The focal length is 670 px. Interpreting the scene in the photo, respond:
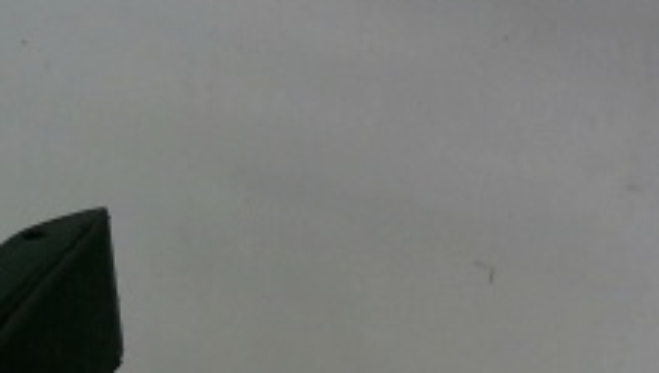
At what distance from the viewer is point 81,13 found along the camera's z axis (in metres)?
0.241

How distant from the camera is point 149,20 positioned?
9.23 inches

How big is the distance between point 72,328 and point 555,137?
164 mm

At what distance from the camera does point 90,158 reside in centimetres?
25.5

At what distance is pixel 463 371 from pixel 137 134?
14.6 cm

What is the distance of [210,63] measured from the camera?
0.760ft

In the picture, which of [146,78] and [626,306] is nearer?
[626,306]

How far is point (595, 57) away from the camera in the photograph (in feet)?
0.649

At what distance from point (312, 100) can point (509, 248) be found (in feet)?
0.268

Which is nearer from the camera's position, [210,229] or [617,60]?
[617,60]

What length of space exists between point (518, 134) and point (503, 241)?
0.036m

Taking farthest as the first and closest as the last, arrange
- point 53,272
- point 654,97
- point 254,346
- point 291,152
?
point 254,346 → point 291,152 → point 654,97 → point 53,272

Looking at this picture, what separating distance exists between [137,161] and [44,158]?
1.59 inches

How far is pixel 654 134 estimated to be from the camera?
199mm

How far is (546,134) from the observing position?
207 mm

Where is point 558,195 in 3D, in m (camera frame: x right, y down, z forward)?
(0.073, 0.003, 0.211)

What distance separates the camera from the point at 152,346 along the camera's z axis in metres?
0.269

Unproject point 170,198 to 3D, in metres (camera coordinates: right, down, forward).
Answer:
(-0.059, 0.005, 0.250)

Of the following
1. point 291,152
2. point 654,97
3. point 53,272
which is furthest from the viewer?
point 291,152

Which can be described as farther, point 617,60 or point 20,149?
point 20,149

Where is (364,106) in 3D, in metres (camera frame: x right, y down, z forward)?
(0.012, -0.026, 0.221)

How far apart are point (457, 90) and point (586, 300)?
81 mm

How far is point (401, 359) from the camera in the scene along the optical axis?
241 millimetres
